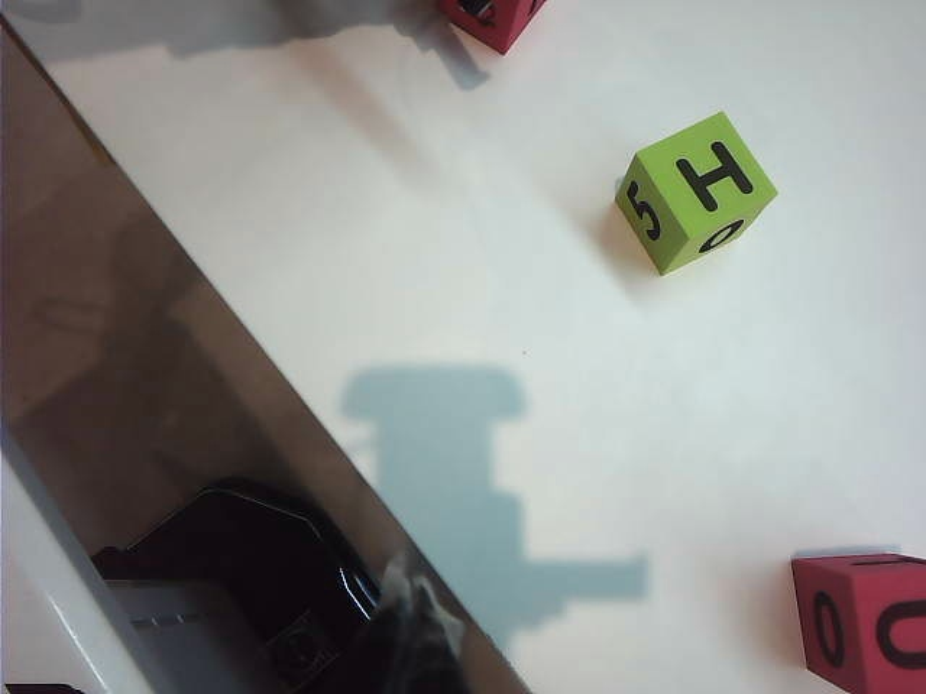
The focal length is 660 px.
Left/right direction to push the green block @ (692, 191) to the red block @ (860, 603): right.
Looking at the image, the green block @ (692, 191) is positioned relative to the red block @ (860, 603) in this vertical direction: up.
